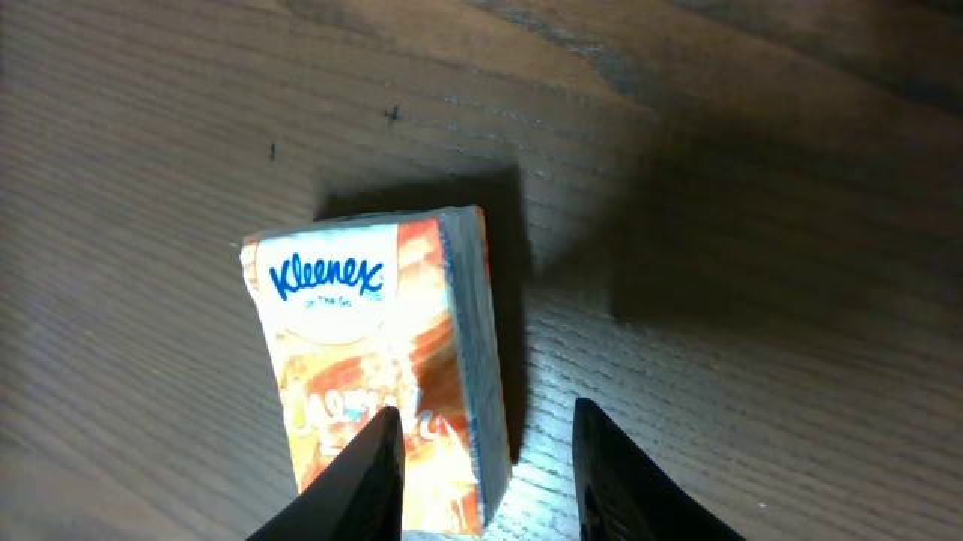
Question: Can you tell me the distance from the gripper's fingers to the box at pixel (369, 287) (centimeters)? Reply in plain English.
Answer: 3.8 cm, roughly.

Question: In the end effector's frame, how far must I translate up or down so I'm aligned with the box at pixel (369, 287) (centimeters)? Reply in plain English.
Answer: Move 2.7 cm up.

